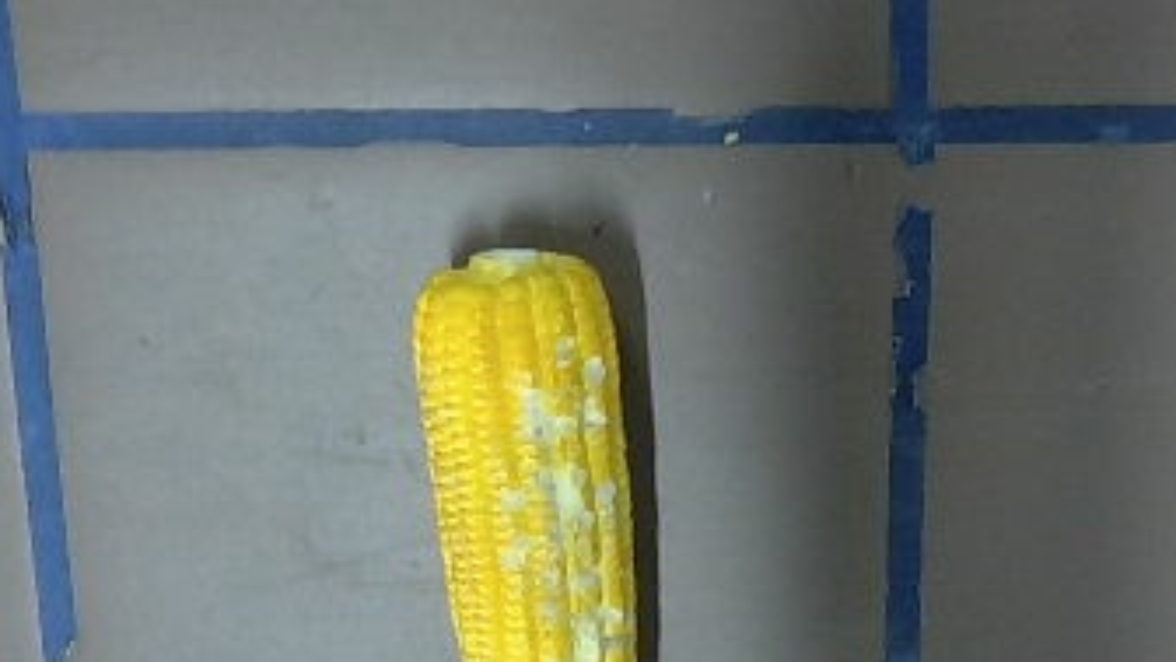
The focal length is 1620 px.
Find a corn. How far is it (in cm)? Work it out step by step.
Position in the image: (516, 366)
Edge pixels: (450, 584), (631, 563)
Span in pixels = √((631 - 450)² + (584 - 563)²) = 182 px
Physical span ≈ 4.7 cm
Depth = focal length × physical span / span in pixels = 1620 × 4.7 / 182 = 41.8 cm
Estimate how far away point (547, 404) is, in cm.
39.9
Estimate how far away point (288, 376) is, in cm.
44.5
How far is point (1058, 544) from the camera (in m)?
0.457
